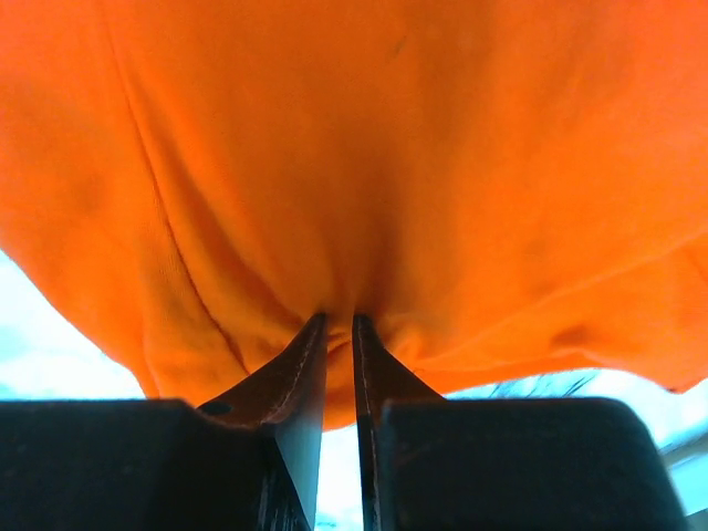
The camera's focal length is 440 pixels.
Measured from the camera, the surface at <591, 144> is 114 millimeters away.
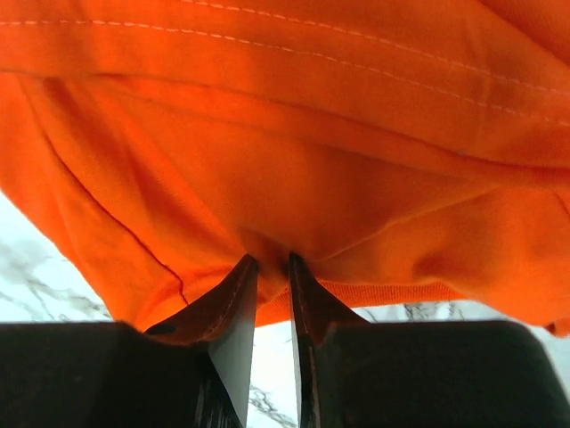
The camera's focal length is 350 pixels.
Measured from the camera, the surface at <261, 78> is 104 millimeters away.
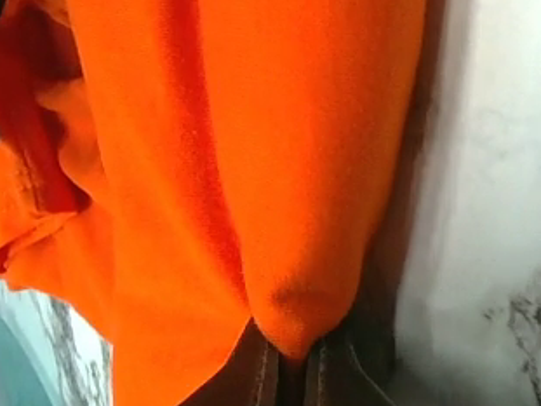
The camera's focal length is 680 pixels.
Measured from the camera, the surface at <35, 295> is 395 millimeters away.
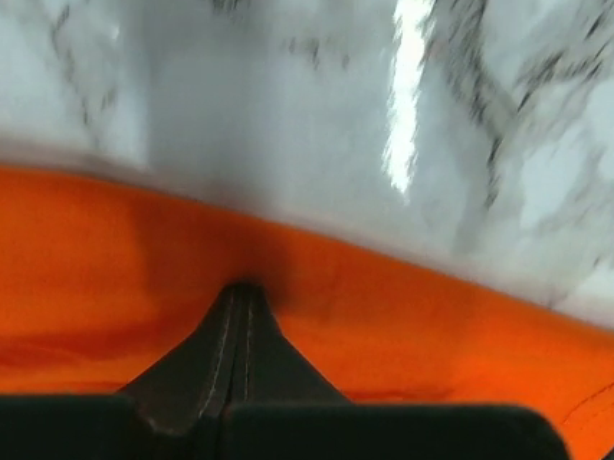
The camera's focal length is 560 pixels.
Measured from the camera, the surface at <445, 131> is 131 millimeters away.
